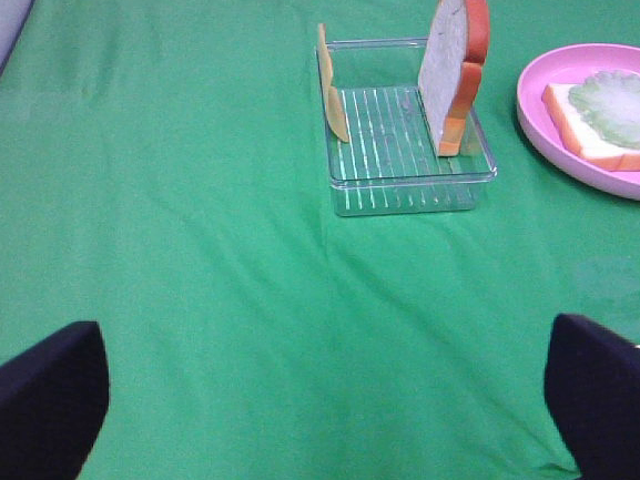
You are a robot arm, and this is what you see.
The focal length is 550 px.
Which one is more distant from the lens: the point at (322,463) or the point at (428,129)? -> The point at (428,129).
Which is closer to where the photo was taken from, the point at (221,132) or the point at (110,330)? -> The point at (110,330).
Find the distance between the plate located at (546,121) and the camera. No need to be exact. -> 524 mm.
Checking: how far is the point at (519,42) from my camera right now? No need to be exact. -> 615 mm.
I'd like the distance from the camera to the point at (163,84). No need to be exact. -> 564 mm.
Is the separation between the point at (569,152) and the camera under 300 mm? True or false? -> False.
